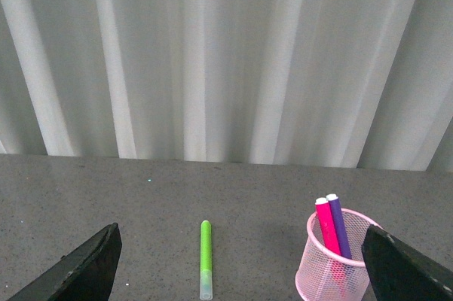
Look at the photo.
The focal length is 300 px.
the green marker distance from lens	16.3 inches.
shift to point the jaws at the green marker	0.6 inches left, then 9.5 inches down.
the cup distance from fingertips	10.8 inches.
